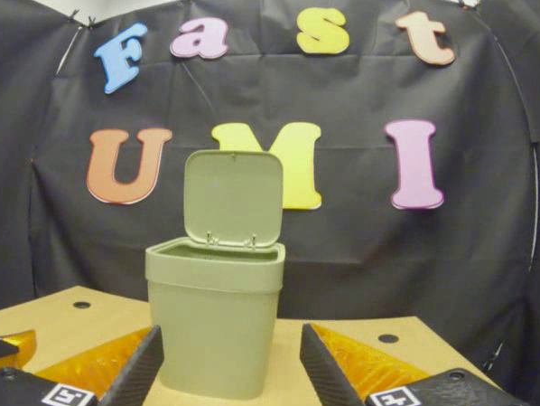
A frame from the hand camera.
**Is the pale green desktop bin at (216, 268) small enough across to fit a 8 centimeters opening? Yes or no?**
no

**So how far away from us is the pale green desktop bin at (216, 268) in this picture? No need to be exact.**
approx. 37 centimeters

